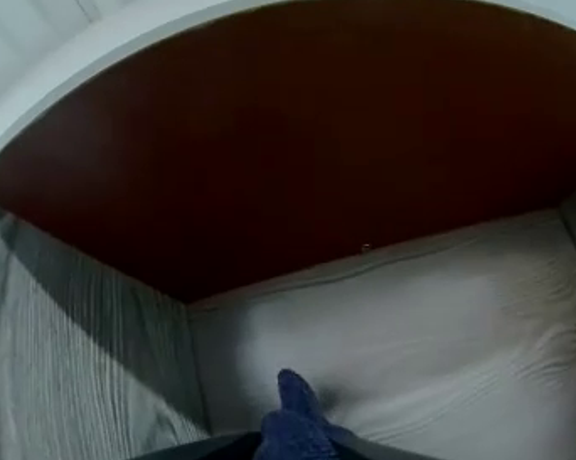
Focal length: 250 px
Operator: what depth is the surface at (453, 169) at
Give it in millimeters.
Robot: about 101 millimeters
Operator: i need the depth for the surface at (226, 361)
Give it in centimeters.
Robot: about 13.5 centimeters
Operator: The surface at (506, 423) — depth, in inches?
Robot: about 3.6 inches
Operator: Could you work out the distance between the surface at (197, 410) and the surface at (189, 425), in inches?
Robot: about 0.5 inches
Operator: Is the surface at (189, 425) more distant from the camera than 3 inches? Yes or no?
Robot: yes
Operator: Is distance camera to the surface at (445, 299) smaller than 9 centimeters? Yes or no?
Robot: no
